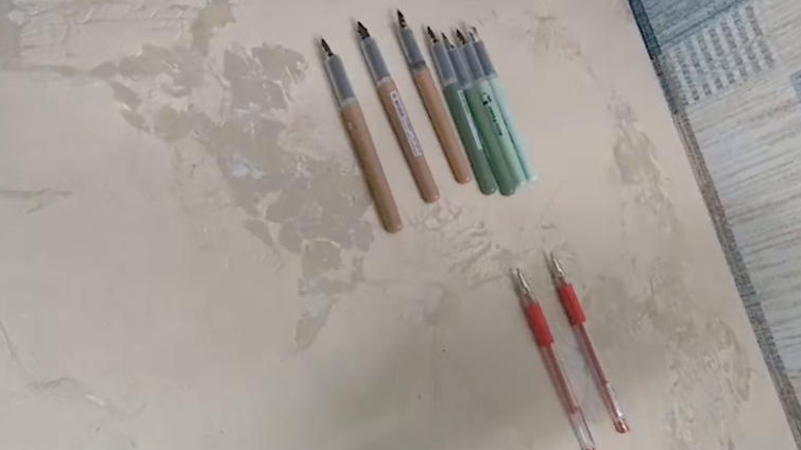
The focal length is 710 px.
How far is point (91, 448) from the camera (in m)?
0.31
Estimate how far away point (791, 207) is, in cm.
75.4
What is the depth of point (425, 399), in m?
0.43
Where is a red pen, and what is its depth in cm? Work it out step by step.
Position in the image: (571, 299)
Edges: (552, 254), (620, 432)
Size in pixels = √((620 - 552)² + (432 - 254)²) = 191 px
Physical size ≈ 13.8 cm
Distance = focal length · physical size / size in pixels = 710 · 13.8 / 191 = 51.3 cm
